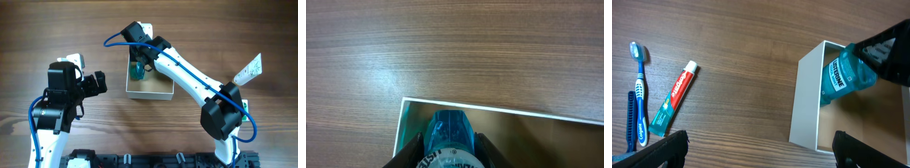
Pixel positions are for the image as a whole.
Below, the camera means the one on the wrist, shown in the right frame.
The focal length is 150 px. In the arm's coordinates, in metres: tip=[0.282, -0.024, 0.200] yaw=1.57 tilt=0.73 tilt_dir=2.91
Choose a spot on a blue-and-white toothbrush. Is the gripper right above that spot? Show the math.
Blue-and-white toothbrush: at (640, 93)
Spot straight below the gripper: (738, 128)
Offset right in the picture ≈ -0.178 m
Offset up in the picture ≈ 0.058 m
Picture right, in the arm's axes = (cos(yaw), sin(yaw)) = (cos(1.57), sin(1.57)) = (0.001, 1.000)
Picture up, in the arm's axes = (-sin(yaw), cos(yaw)) = (-1.000, 0.001)
Move = offset right × picture right + offset up × picture up = -0.178 × (0.001, 1.000) + 0.058 × (-1.000, 0.001) = (-0.058, -0.178) m
Target = tip + move = (0.282, -0.024) + (-0.058, -0.178) = (0.224, -0.202) m
Distance to move = √((-0.058)² + (-0.178)²) = 0.187 m
Lined up (within 0.02 m)? 0.187 ≥ 0.02, so no
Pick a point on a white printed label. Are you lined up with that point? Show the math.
White printed label: at (837, 76)
Spot straight below the gripper: (738, 128)
Offset right in the picture ≈ 0.148 m
Offset up in the picture ≈ 0.082 m
Picture right, in the arm's axes = (cos(yaw), sin(yaw)) = (cos(1.57), sin(1.57)) = (0.001, 1.000)
Picture up, in the arm's axes = (-sin(yaw), cos(yaw)) = (-1.000, 0.001)
Move = offset right × picture right + offset up × picture up = 0.148 × (0.001, 1.000) + 0.082 × (-1.000, 0.001) = (-0.082, 0.148) m
Target = tip + move = (0.282, -0.024) + (-0.082, 0.148) = (0.200, 0.124) m
Distance to move = √((-0.082)² + 0.148²) = 0.169 m
Lined up (within 0.02 m)? 0.169 ≥ 0.02, so no
